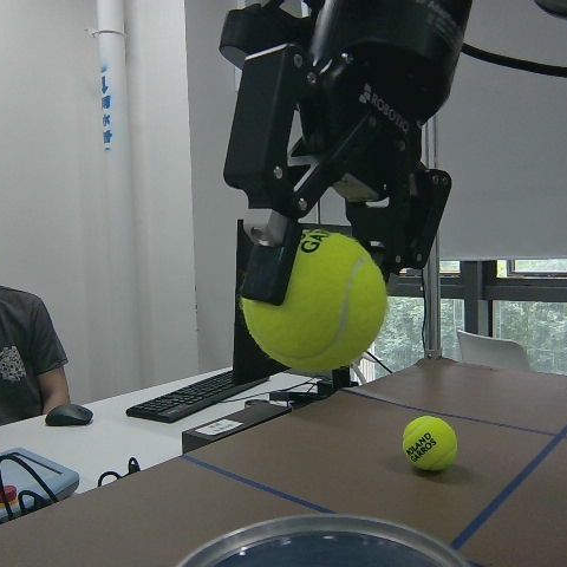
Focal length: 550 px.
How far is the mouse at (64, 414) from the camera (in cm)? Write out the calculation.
Physical size ≈ 9.9 cm
Opposite edges: (47, 414), (92, 414)
Size in pixels = 92 - 47 = 45 px
Distance from the camera = focal length × physical size / size in pixels = 550 × 9.9 / 45 = 121.0 cm
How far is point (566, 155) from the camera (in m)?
2.360
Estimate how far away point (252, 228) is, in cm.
24.0
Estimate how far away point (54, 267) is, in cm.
256.4
